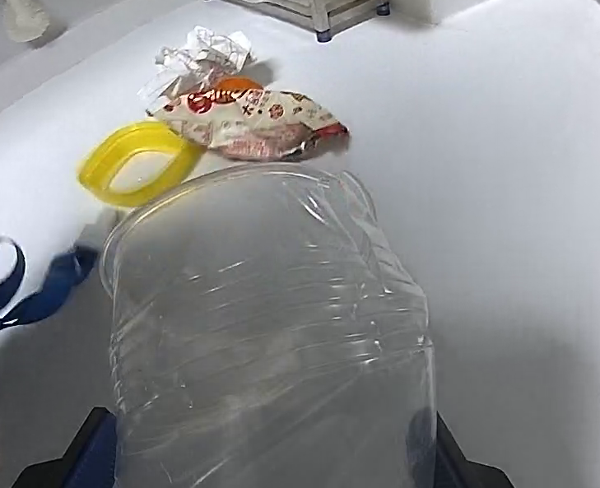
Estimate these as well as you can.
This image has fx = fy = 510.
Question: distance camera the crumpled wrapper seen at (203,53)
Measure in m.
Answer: 0.307 m

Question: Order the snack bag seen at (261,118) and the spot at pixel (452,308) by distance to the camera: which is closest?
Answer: The spot at pixel (452,308)

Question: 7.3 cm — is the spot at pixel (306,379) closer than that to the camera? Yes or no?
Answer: No

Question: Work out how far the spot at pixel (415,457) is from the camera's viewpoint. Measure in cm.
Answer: 10.6 cm

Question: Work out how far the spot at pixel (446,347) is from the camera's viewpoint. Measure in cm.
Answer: 20.8 cm

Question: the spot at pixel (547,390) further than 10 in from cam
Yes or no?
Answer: No

